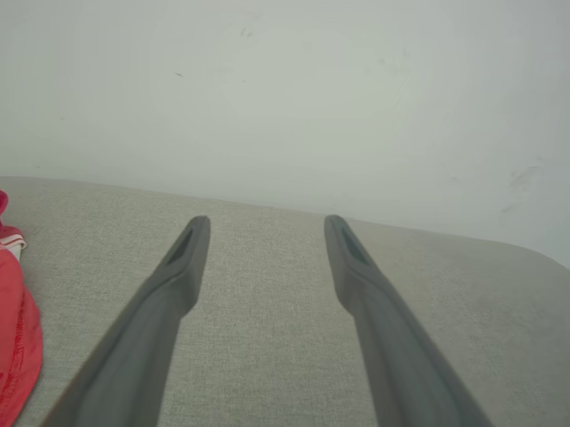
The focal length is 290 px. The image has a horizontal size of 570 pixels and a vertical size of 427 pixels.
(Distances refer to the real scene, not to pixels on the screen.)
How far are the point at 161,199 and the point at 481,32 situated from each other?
0.668 m

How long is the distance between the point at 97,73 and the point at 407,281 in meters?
0.606

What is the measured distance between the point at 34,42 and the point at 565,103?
3.562 feet

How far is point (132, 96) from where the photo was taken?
51.6 cm

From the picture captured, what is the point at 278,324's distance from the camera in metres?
0.271

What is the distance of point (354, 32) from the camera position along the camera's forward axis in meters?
0.513

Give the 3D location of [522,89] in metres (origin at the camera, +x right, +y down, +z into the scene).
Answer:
(0.513, -0.269, 0.608)

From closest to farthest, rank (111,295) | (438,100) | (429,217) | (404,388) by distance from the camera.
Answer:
(404,388)
(111,295)
(438,100)
(429,217)

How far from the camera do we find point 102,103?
0.514 meters

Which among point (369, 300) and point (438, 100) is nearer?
point (369, 300)

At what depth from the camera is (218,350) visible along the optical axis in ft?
0.770

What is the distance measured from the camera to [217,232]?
37.8 cm

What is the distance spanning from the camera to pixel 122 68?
49.1cm

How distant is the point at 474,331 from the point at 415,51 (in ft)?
1.628

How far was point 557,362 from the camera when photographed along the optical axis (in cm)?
31.7

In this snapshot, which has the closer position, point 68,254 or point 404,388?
point 404,388

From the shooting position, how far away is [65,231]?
31.1cm

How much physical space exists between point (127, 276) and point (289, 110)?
0.424 metres

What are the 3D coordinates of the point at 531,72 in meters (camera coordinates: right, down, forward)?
(0.523, -0.299, 0.593)

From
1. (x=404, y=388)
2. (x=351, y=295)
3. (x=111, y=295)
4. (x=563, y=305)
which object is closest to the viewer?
(x=404, y=388)

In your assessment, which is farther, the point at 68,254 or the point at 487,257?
the point at 487,257

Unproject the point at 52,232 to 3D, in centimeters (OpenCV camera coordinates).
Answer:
(-25.6, 2.1, 30.5)

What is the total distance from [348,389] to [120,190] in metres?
0.407
